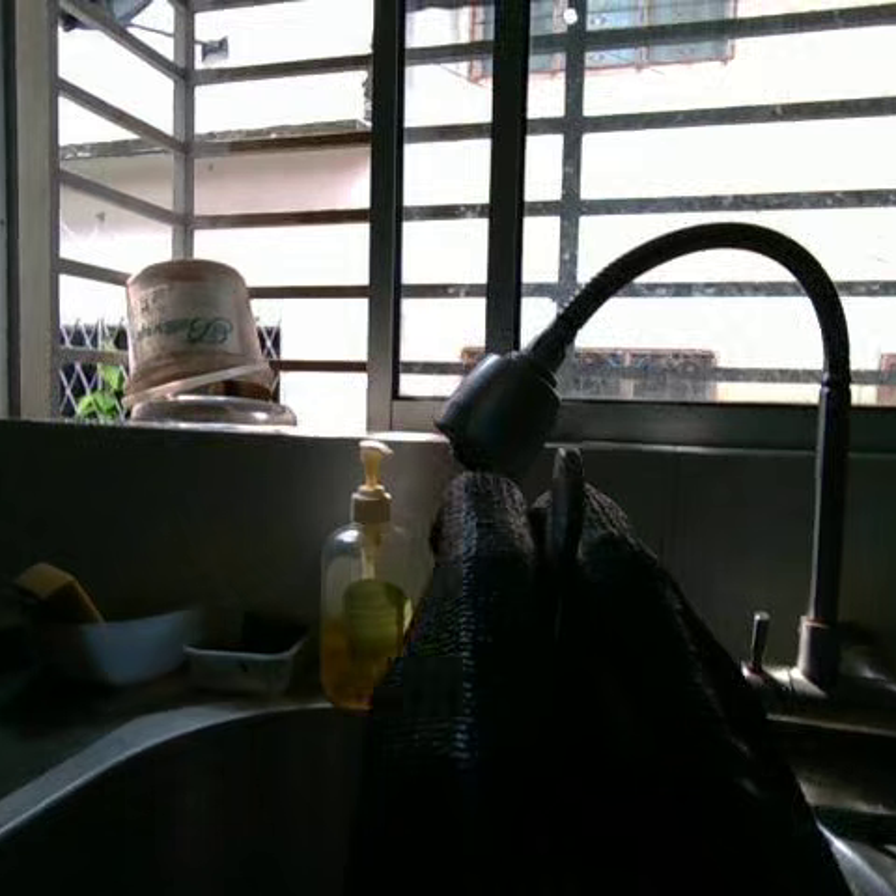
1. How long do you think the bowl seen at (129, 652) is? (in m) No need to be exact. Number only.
0.10
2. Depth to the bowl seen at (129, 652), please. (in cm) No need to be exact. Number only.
54
